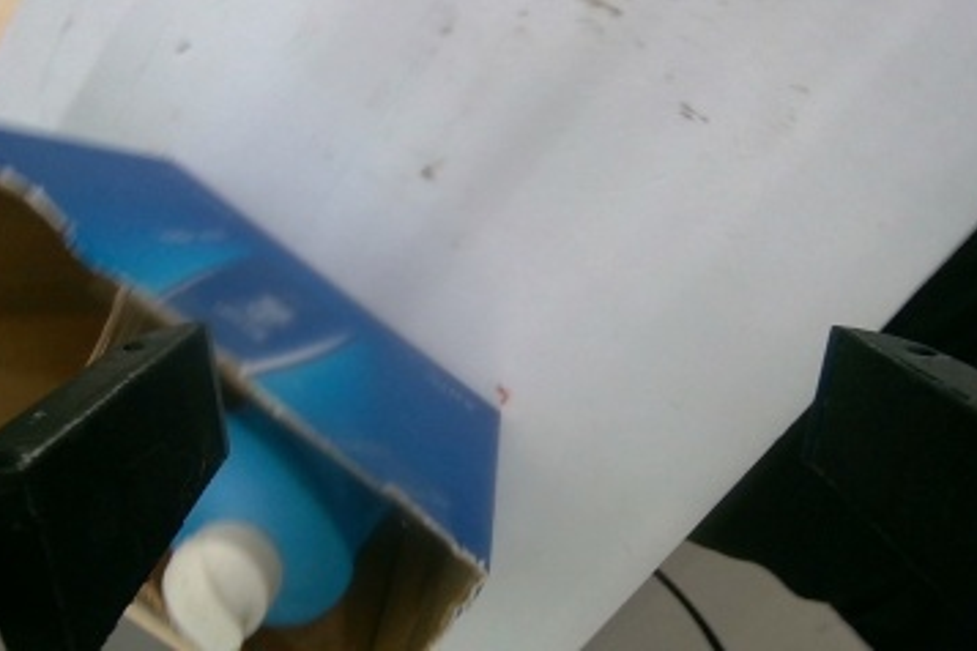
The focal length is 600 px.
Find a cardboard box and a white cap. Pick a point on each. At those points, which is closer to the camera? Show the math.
Cardboard box: at (28, 261), depth ≈ 29.2 cm
White cap: at (223, 575), depth ≈ 17.0 cm
Compare the depths: 17.0 < 29.2
Answer: white cap
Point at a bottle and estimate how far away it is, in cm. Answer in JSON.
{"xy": [283, 521], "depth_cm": 19.2}
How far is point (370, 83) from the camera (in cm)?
32.7
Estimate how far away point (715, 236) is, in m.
0.33
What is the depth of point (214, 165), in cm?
34.2
